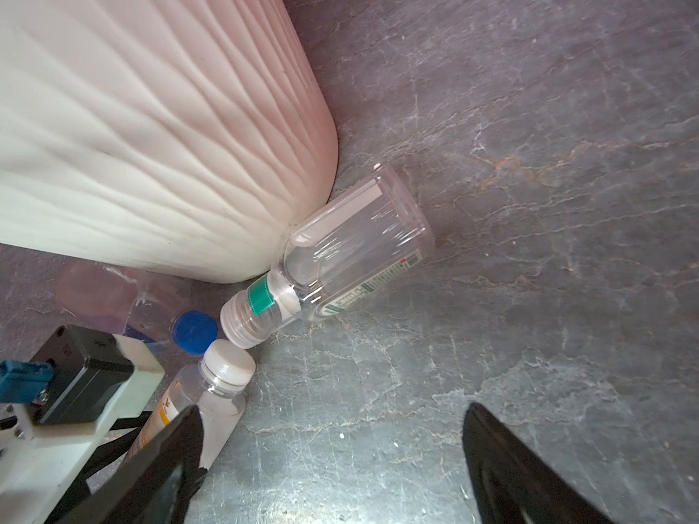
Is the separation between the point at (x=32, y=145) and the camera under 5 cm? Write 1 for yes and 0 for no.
0

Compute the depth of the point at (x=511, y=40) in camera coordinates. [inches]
Estimated at 10 in.

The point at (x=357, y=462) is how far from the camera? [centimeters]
21 cm from the camera.

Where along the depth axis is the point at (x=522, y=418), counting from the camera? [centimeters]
Roughly 18 cm.

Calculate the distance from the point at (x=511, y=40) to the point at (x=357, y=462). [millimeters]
Best guess: 325 mm.

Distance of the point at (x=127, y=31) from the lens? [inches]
4 in or so.

